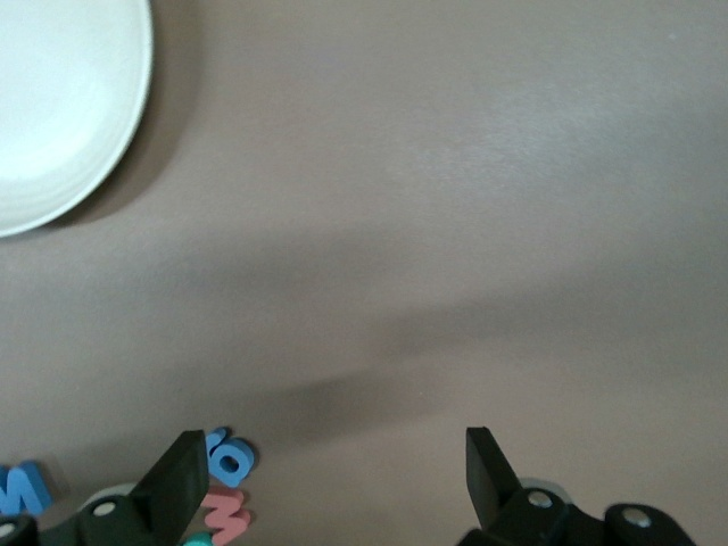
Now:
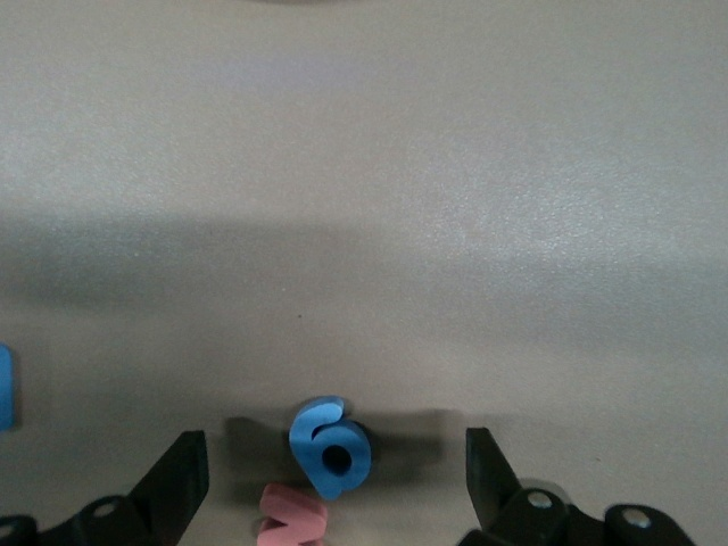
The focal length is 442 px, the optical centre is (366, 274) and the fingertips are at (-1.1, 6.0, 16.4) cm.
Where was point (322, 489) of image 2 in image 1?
[227, 482]
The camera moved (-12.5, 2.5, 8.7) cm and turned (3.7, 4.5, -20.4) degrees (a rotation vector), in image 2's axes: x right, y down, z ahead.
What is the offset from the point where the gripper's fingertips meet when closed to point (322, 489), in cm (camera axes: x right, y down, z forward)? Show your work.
In image 1: (227, 482)
Lens distortion: small
Corrected for the turn = (227, 482) rotated by (-3.7, -4.5, 20.4) degrees = (109, 453)
Shift in x = 109 - 322 = -213 px
Pixels from centre = 109 - 366 = -257 px
Depth = (focal length × move right - pixels from centre × move ahead) / shift = (442 × (-12.5) - (-257) × 8.7) / (-213) = (-5525 - (-2235.9)) / (-213) = -3289.1 / (-213) = 15.4 cm
Right of the camera = (x - centre x) × depth / focal length = (322 - 366) × 15.4 / 442 = -1.5 cm
Down from the camera = (y - centre y) × depth / focal length = (489 - 274) × 15.4 / 442 = 7.5 cm
Offset = (right, down, depth) - fingertips = (-1.5, 7.5, 15.4) - (-1.1, 6.0, 16.4) = (-0.4, 1.5, -1.0) cm
Between the fingers? maybe
